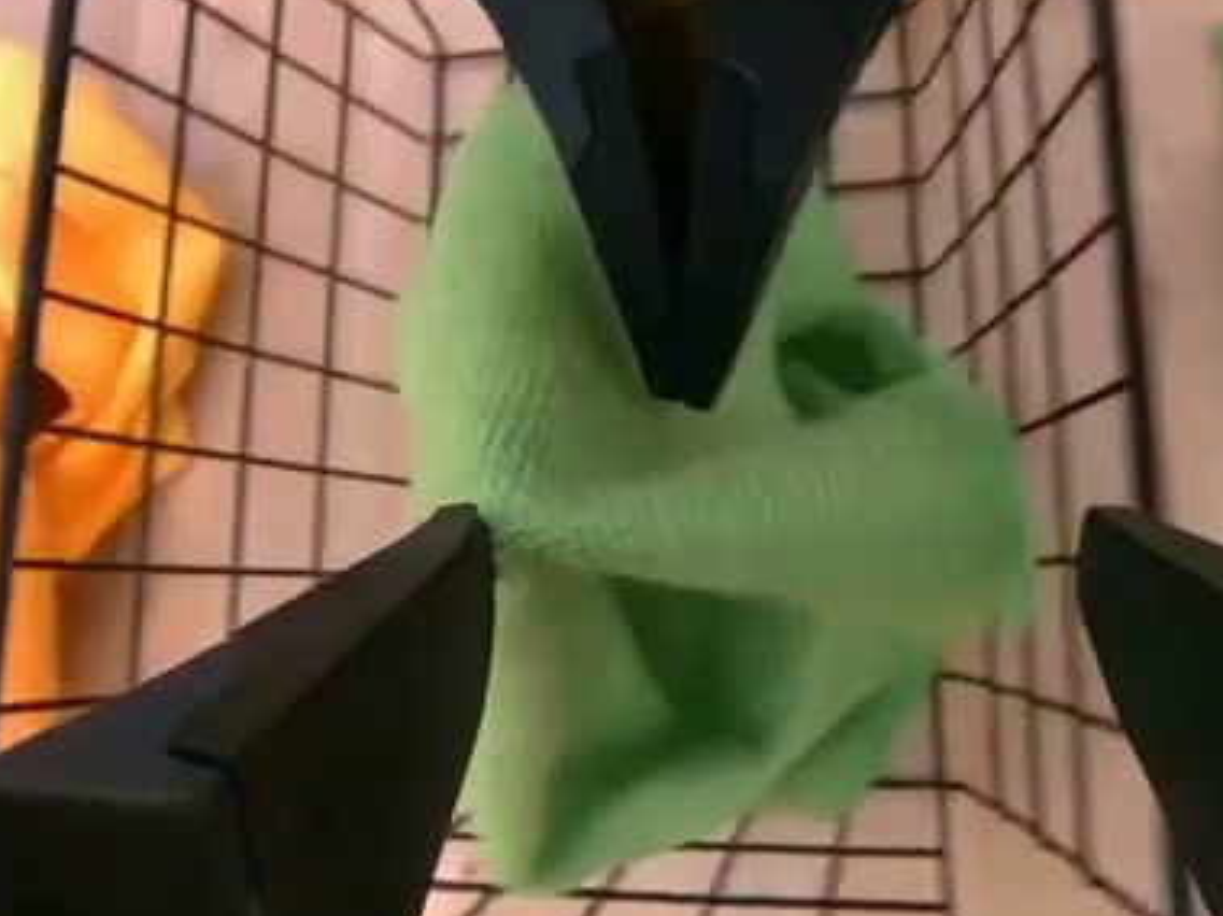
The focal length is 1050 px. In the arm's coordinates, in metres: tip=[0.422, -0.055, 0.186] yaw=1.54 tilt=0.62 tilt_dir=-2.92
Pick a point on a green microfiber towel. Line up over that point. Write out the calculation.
Green microfiber towel: at (717, 543)
Where the gripper would land: (852, 626)
Gap right in the image ≈ -0.010 m
Gap up in the image ≈ 0.005 m
Image right, in the arm's axes = (cos(yaw), sin(yaw)) = (cos(1.54), sin(1.54)) = (0.031, 1.000)
Image up, in the arm's axes = (-sin(yaw), cos(yaw)) = (-1.000, 0.031)
Move = gap right × image right + gap up × image up = -0.010 × (0.031, 1.000) + 0.005 × (-1.000, 0.031) = (-0.005, -0.010) m
Target = tip + move = (0.422, -0.055) + (-0.005, -0.010) = (0.417, -0.065) m
Distance to move = √((-0.005)² + (-0.010)²) = 0.011 m
Lined up to begin with (within 0.02 m)? 0.011 < 0.02, so yes
